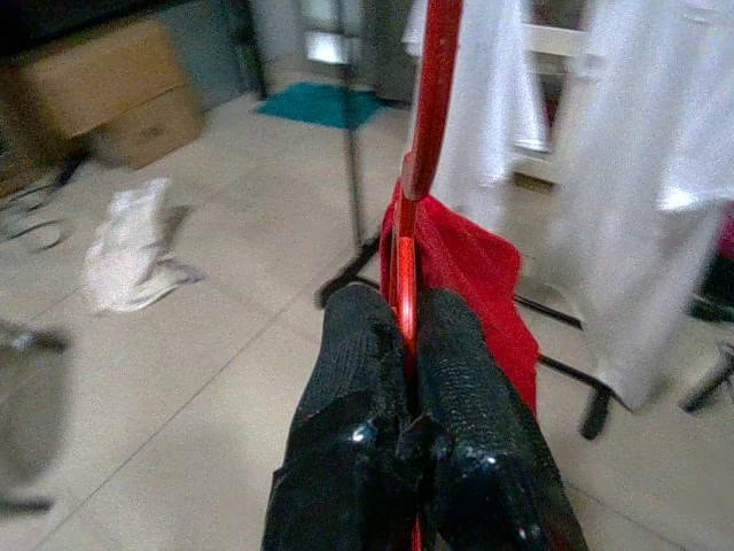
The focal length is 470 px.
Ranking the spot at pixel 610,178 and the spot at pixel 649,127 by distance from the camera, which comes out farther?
spot at pixel 610,178

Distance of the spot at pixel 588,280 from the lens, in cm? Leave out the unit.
88.4

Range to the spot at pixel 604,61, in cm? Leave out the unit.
70.1

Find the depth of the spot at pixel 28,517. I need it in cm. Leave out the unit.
85.6

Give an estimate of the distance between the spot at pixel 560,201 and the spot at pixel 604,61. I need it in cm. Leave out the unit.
26.1

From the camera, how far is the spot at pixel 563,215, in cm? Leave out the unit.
89.7

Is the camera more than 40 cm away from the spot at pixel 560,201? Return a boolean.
True

